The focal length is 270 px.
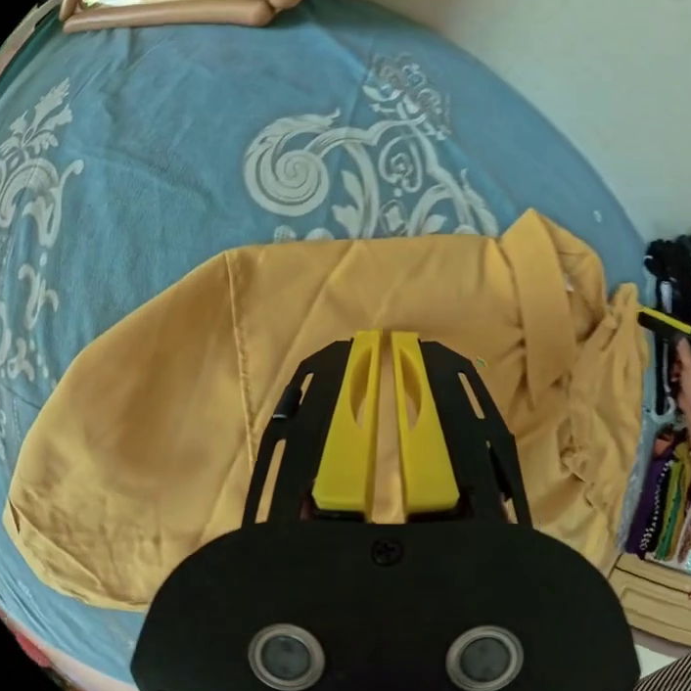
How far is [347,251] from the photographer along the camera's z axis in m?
0.200

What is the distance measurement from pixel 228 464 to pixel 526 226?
0.349 metres

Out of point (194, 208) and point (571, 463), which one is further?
point (571, 463)

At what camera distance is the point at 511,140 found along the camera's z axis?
0.271m

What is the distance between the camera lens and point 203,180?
0.178m

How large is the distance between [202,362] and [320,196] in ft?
0.505

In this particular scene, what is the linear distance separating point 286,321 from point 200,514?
0.159m

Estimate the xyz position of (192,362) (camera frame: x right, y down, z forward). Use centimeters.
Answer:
(-10.3, 1.1, 17.0)

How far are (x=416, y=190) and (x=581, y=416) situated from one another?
1.240 feet

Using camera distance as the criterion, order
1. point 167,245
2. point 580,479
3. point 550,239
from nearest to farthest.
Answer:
point 167,245, point 550,239, point 580,479

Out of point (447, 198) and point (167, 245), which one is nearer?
point (167, 245)

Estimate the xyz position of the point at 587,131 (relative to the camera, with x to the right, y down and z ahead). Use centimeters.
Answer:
(45.0, -42.3, 29.1)

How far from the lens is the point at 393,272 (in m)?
0.213

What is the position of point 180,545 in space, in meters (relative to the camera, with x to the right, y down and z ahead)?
(-0.134, 0.152, 0.160)

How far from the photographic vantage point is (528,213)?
234mm

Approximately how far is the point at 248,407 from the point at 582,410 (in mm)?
426

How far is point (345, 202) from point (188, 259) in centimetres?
13.0

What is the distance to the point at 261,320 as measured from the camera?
185 mm

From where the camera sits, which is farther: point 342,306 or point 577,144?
point 577,144

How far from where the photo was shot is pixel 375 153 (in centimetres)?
21.8

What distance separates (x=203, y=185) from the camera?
0.178m

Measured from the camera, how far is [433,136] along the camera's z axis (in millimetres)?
235

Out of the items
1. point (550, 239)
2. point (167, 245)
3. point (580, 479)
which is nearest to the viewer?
point (167, 245)
